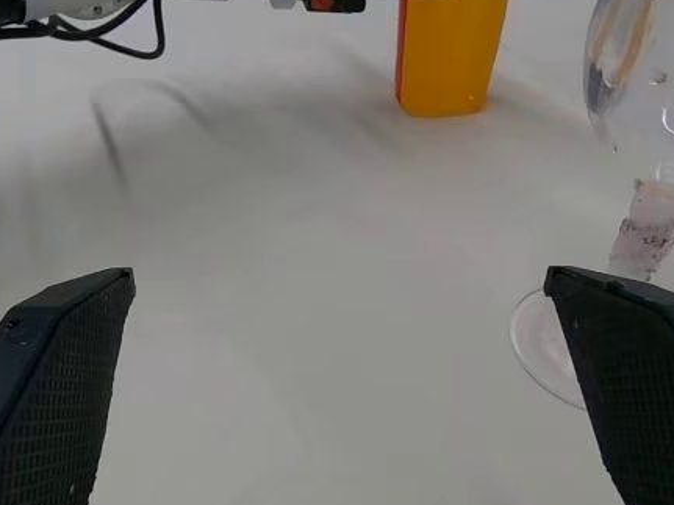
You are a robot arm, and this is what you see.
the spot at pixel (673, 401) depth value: 7.6 cm
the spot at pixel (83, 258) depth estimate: 30.3 cm
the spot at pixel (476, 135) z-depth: 39.8 cm
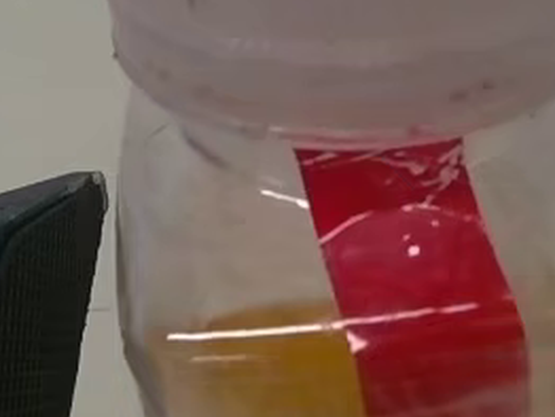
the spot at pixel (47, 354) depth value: 8.1 cm
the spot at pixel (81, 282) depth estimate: 9.2 cm
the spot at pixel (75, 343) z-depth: 9.0 cm
